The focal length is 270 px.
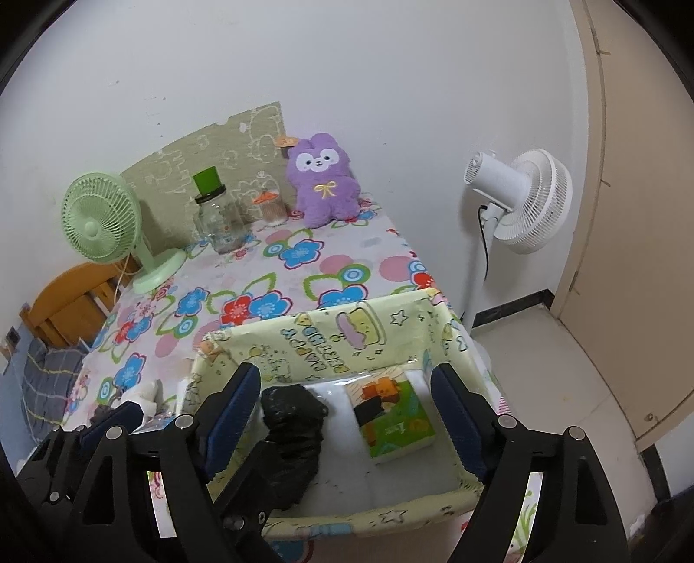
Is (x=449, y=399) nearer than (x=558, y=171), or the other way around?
(x=449, y=399)

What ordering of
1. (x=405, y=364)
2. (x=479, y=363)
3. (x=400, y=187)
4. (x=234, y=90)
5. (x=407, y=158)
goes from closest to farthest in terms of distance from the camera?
(x=479, y=363) → (x=405, y=364) → (x=234, y=90) → (x=407, y=158) → (x=400, y=187)

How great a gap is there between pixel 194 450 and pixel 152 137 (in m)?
0.727

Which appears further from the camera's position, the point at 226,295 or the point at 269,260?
the point at 269,260

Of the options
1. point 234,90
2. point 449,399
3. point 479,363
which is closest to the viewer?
point 449,399

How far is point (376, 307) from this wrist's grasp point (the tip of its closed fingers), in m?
0.077

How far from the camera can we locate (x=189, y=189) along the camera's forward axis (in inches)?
22.09

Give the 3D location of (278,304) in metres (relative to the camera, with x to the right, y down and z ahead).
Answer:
(-0.095, 0.011, 0.374)

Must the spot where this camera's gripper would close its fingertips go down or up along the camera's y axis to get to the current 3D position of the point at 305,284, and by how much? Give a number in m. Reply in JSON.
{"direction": "up", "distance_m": 0.055}

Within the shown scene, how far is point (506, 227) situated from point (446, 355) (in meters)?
0.564

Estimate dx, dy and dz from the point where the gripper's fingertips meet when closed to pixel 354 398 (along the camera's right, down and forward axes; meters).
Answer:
(0.006, 0.046, 0.078)

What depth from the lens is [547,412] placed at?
0.745m

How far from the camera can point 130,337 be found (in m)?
0.392

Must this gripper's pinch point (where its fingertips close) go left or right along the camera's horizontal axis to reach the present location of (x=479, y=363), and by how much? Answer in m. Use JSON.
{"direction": "right", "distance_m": 0.080}

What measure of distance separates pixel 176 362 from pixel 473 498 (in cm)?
38.2

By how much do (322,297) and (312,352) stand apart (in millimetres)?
156

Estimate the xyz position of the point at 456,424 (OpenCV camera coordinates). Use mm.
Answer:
(40, 46, 83)

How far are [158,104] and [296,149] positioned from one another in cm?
39.0

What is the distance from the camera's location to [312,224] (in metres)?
0.527

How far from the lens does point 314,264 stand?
16.97 inches

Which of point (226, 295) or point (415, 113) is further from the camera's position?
point (415, 113)

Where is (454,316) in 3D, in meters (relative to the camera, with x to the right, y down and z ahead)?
(0.076, 0.013, 0.173)

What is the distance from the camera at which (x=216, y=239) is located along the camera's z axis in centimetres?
51.4

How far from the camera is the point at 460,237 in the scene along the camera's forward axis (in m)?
0.794

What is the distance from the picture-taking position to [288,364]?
0.730 ft

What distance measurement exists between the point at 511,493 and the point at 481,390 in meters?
0.093

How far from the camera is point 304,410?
0.646 ft
